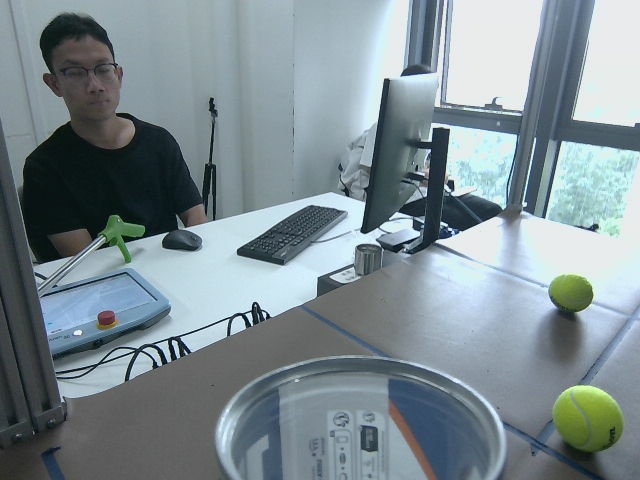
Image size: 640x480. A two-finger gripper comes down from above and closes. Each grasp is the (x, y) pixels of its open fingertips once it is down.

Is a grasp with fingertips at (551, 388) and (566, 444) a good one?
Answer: No

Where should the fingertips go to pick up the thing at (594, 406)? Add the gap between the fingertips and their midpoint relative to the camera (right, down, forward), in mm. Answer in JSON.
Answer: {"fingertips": [[545, 407], [631, 432]], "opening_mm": 84, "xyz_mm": [288, 192, 501]}

